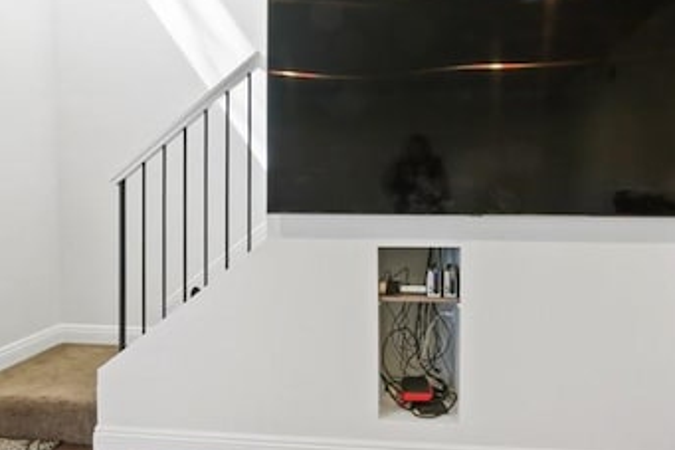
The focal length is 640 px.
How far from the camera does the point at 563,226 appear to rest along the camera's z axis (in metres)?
2.75

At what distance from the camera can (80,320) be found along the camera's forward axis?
13.6 ft

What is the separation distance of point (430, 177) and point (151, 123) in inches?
79.9

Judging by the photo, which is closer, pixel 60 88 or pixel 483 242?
pixel 483 242

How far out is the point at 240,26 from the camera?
3864 mm

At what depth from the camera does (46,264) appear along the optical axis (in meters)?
3.98

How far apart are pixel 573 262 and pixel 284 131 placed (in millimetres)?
1354

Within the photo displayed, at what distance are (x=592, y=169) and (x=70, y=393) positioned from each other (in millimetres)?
2669

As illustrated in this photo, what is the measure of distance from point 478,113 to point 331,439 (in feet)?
5.11

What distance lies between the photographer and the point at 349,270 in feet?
9.32

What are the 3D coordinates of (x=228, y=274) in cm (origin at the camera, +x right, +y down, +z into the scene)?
(-50, 22, 290)

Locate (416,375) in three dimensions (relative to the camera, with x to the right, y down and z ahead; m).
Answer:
(0.39, 0.74, 3.25)

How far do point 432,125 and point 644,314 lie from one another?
117 centimetres

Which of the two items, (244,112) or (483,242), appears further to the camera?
(244,112)

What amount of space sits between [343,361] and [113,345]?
6.17 ft

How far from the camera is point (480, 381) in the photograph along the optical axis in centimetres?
281

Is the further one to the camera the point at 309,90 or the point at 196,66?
the point at 196,66

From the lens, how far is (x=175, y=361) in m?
2.98

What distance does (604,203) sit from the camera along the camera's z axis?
269cm

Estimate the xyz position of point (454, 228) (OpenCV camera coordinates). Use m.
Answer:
(0.50, 0.01, 2.81)

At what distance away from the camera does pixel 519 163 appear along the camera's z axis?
8.85 ft
